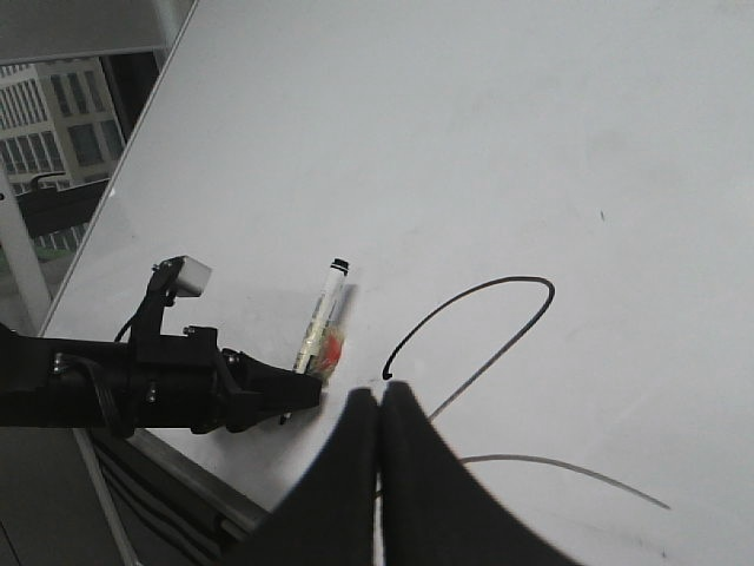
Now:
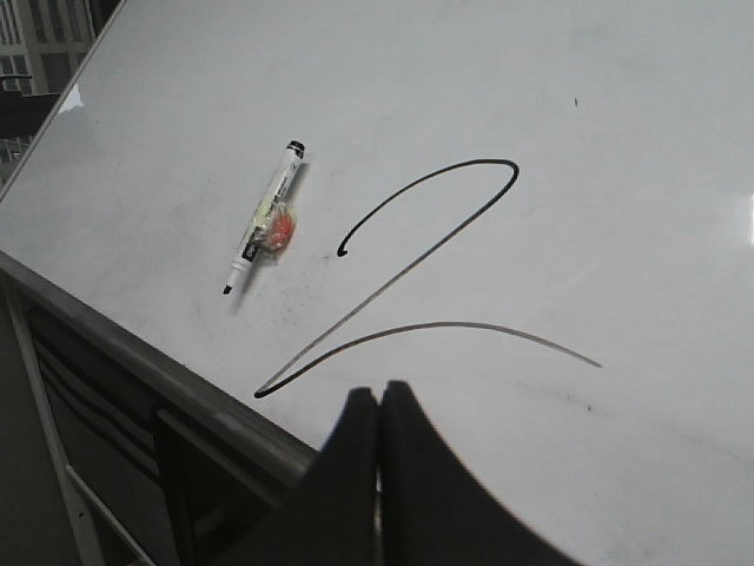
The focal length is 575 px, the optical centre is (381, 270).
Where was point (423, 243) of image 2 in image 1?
[467, 366]
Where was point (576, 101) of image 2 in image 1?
[603, 216]
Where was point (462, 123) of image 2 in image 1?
[490, 237]
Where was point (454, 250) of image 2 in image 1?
[500, 375]
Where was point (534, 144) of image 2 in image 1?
[566, 261]
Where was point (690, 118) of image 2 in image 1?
[724, 234]
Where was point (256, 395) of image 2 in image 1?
hidden
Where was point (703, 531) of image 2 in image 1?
out of view
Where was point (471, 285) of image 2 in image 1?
[523, 414]
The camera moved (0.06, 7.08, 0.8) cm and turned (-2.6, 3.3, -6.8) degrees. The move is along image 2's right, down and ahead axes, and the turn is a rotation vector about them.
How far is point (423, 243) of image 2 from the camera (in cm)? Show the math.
In image 1: (467, 366)
Lens distortion: small
Corrected for the turn = (467, 366) rotated by (2.6, -3.3, 6.8) degrees = (423, 346)
Parallax in y = 346 - 243 = 103 px
Pixels from centre = 346 - 270 = 76 px
Depth = (focal length * move down - pixels from centre * move ahead) / parallax = (575 * 7.08 - 76 * 0.8) / 103 = (4071 - 60.8) / 103 = 4010.2 / 103 = 38.9 cm
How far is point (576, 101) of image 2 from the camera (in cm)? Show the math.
In image 1: (603, 216)
Lens distortion: small
Corrected for the turn = (603, 216) rotated by (2.6, -3.3, 6.8) degrees = (573, 215)
Parallax in y = 215 - 101 = 114 px
Pixels from centre = 215 - 270 = -55 px
Depth = (focal length * move down - pixels from centre * move ahead) / parallax = (575 * 7.08 - (-55) * 0.8) / 114 = (4071 - (-44)) / 114 = 4115 / 114 = 36.1 cm
